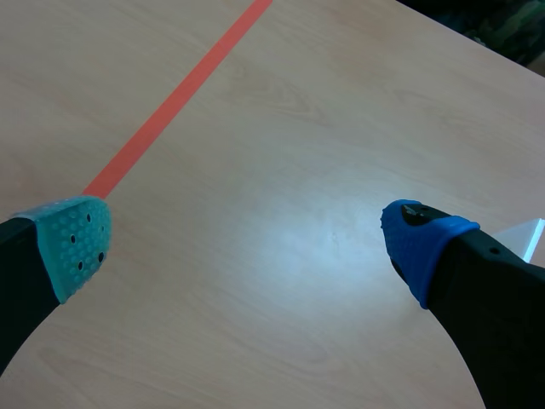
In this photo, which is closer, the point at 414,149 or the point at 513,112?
the point at 414,149

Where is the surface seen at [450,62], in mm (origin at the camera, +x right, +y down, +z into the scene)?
(250, -204, 479)

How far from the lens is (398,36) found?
1.571 ft

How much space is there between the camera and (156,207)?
31.1 centimetres

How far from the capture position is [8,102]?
32.3cm

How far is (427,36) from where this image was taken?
0.492 metres

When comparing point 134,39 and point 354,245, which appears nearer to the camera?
point 354,245

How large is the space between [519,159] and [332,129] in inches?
10.12

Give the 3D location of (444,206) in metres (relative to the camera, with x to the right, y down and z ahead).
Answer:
(0.189, 0.004, 0.378)

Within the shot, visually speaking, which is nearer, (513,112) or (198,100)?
(198,100)

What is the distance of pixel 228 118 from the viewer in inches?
14.40

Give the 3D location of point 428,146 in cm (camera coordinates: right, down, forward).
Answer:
(18.6, -7.0, 40.8)

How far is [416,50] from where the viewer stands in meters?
0.474

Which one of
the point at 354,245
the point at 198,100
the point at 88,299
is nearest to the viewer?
the point at 88,299

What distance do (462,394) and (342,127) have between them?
0.295 metres

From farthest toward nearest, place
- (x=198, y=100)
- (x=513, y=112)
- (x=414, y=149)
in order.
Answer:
(x=513, y=112)
(x=414, y=149)
(x=198, y=100)

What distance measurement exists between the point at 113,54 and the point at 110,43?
1.7 centimetres

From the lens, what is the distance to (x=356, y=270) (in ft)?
1.070

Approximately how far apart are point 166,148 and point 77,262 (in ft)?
0.843

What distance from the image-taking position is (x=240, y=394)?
0.266 meters

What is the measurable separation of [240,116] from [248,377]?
25.9 cm

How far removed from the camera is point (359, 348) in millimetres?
297

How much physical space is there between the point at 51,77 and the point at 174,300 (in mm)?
266
